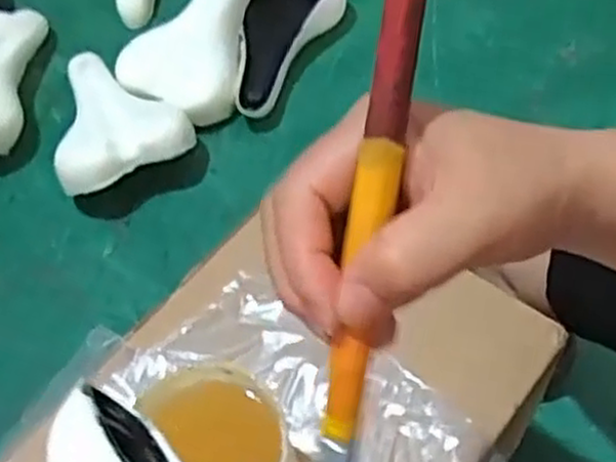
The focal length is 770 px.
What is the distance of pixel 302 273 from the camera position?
25.0 centimetres

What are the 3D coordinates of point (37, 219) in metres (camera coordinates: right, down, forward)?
(-0.315, -0.013, 0.916)

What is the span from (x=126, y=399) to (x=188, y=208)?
41.9cm

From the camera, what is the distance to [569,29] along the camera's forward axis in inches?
40.56

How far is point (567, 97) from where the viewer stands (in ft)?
3.25

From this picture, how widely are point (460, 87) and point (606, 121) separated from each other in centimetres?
19.0

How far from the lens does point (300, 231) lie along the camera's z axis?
0.25 m

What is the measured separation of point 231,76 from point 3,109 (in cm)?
26.9

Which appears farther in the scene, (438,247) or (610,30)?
(610,30)

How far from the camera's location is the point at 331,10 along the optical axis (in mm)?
1025

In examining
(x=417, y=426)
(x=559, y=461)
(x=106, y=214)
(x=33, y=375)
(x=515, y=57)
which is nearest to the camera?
(x=417, y=426)

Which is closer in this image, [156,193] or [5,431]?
[5,431]

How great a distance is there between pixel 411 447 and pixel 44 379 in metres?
0.46

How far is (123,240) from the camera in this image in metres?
0.89

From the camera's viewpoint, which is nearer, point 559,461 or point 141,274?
point 559,461

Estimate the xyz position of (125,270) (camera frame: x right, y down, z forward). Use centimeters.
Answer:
(-20.1, 4.4, 86.3)

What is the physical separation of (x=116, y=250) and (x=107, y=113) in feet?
0.52

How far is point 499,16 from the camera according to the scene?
3.408 ft

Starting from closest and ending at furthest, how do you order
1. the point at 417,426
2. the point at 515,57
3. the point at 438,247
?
the point at 438,247 < the point at 417,426 < the point at 515,57

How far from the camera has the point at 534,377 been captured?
0.51 metres

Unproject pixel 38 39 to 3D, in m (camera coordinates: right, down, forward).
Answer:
(-0.356, -0.254, 1.042)

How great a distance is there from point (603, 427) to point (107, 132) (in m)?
0.60

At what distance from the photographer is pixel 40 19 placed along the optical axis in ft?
3.42
